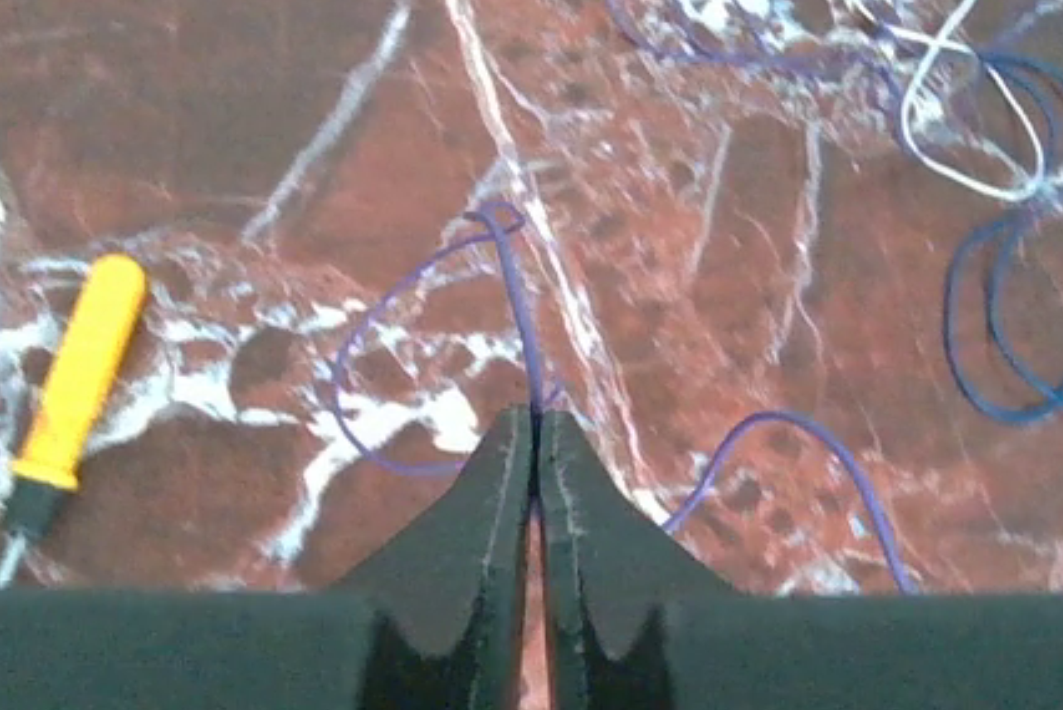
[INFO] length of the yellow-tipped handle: 72mm
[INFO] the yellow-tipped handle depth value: 298mm
